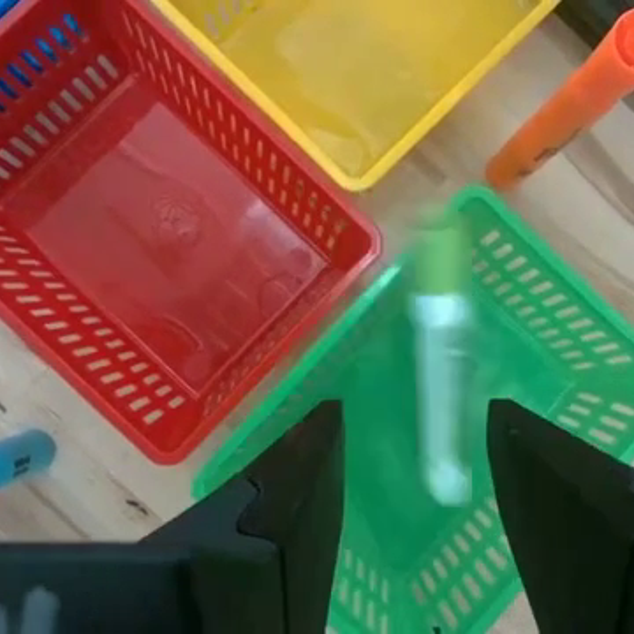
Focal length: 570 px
Give me the in-plane correction for aiming the gripper at the orange marker at (571, 106). Reply in plain English.
Answer: Adjust 2.2 in right and 2.2 in up.
Hey, is the hand aimed at the green bin at (571, 377) to within about 2 in? Write 1 for yes and 0 for no.
Answer: 0
How far ahead of the fingertips, along the approach axis, is the green bin at (571, 377)? Reply in plain English.
Answer: Estimated 5.5 in.
